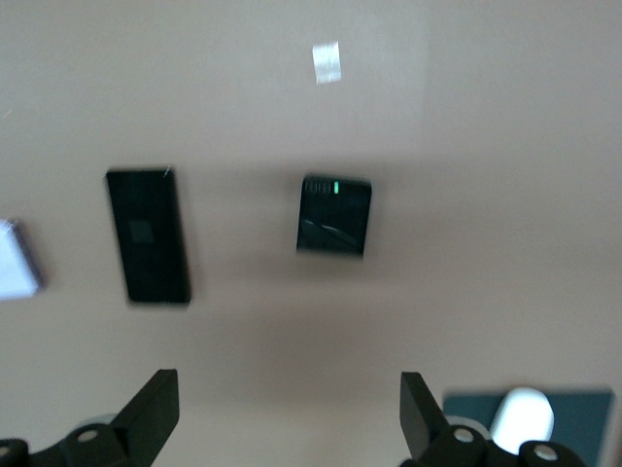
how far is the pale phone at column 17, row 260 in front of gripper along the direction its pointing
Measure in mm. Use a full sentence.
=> The approach-axis offset between the TCP and the pale phone at column 17, row 260 is 248 millimetres.
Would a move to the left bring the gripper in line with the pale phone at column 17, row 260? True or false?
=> True.
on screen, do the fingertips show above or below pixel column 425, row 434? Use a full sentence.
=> The fingertips appear above pixel column 425, row 434 in the frame.
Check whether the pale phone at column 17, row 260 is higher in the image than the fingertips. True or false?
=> True.
